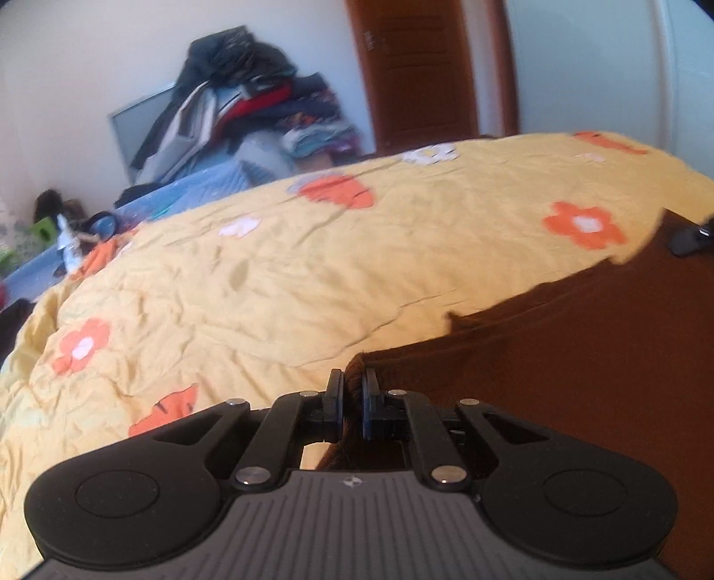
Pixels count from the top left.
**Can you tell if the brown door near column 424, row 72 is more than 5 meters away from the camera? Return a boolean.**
false

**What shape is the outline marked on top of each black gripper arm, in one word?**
Oval

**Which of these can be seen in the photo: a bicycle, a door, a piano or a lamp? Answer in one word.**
Door

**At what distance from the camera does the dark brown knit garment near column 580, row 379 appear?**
approx. 0.15 meters

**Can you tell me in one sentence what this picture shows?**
A black gripper holds the edge of a brown piece of fabric over a yellow flowered bedspread, with a pile of clothes and a door in the background.

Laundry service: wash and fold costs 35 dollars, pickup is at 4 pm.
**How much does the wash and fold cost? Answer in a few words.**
35 dollars

